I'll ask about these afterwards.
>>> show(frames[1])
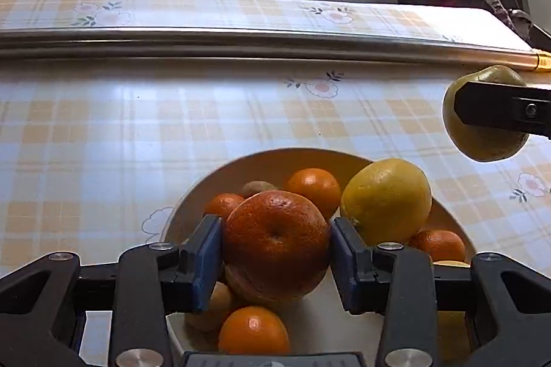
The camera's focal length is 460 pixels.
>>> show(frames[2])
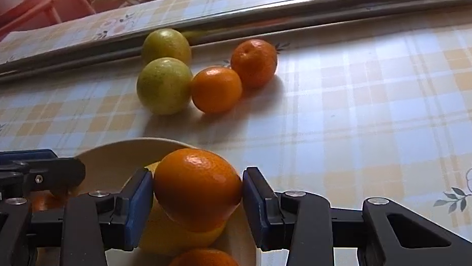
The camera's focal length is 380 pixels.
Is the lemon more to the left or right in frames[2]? Left.
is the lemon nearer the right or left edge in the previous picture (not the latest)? Right.
